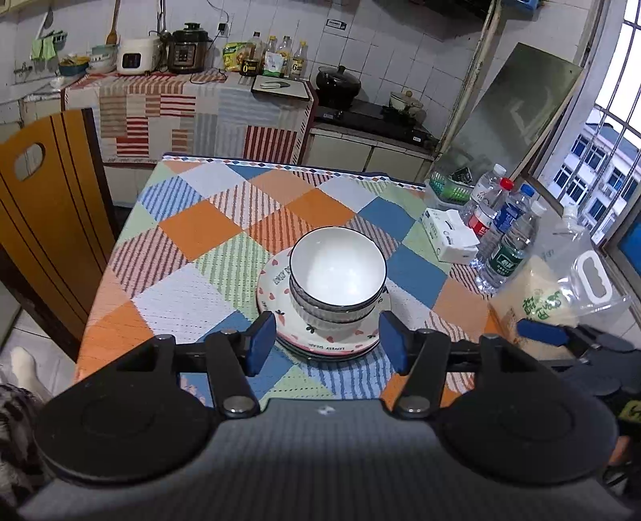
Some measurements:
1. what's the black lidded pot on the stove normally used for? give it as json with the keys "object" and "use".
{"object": "black lidded pot", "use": "cooking food"}
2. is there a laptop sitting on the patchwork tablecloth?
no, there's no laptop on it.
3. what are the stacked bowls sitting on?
the bowls are sitting on a stack of plates.
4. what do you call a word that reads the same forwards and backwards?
a word like that is called a palindrome.
5. Tell me if the tissue pack near (449,237) is nearer to the camera than 100 cm. (Y/N)
Y
6. Depth of the spot near (449,188) from the viewer? Use centimeters. Round it.
Approx. 71 cm
7. Which is nearest the camera out of pixel (123,165) and pixel (435,316)?
Pixel (435,316)
